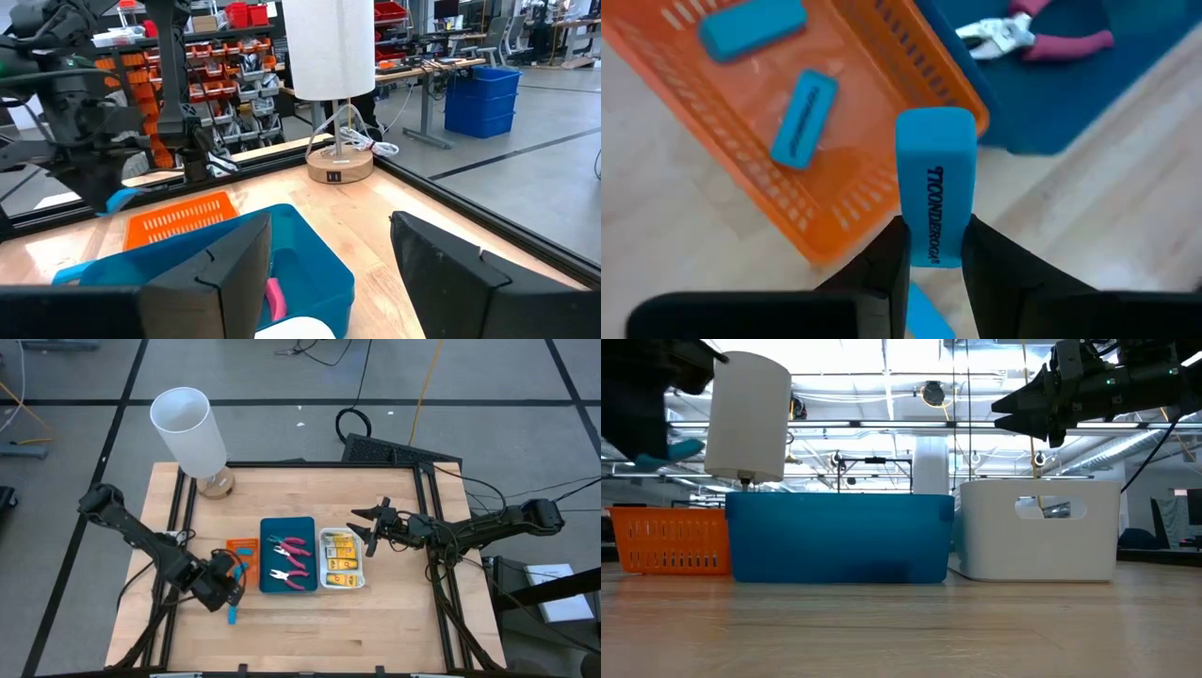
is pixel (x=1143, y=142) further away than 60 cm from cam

no

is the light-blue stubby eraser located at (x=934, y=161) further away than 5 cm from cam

yes

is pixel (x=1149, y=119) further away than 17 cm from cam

yes

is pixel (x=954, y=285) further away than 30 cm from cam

no

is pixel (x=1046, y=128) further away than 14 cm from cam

yes

